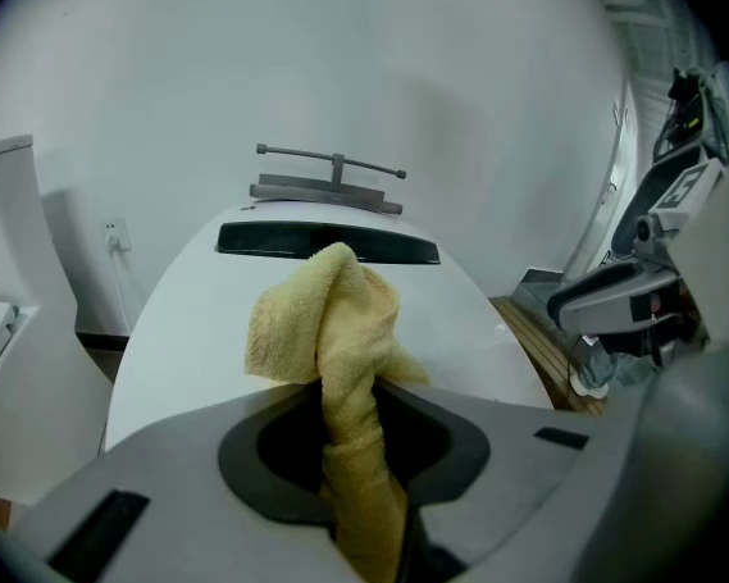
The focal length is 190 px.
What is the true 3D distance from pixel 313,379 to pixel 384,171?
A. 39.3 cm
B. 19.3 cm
A
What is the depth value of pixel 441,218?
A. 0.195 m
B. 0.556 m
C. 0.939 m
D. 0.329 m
B
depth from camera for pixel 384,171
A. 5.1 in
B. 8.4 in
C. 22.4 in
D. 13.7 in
D
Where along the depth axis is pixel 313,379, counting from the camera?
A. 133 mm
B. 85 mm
B
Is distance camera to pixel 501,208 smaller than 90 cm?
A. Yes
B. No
A
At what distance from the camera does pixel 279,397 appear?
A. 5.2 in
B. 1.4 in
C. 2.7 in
C
